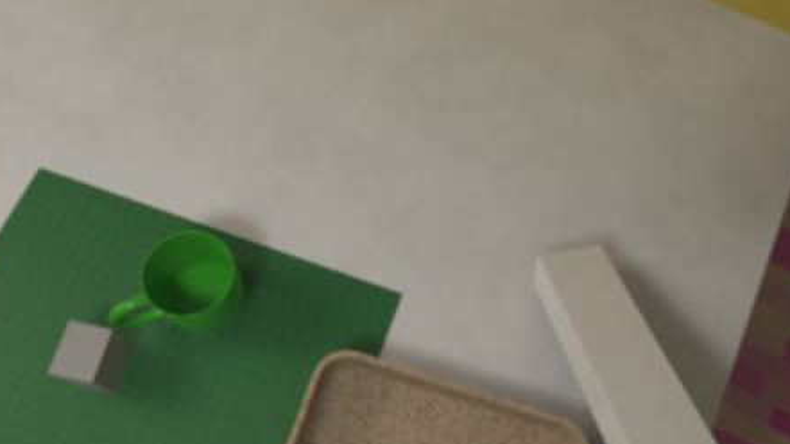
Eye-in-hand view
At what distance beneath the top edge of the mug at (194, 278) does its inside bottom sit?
5.9 centimetres

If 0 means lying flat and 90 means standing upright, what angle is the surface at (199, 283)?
0°

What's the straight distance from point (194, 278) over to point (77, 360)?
11.7 centimetres

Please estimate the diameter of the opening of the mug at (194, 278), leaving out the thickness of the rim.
7.1 centimetres

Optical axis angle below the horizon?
66°

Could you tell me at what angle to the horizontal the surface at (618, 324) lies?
25°

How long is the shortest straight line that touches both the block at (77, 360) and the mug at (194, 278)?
0.5 centimetres

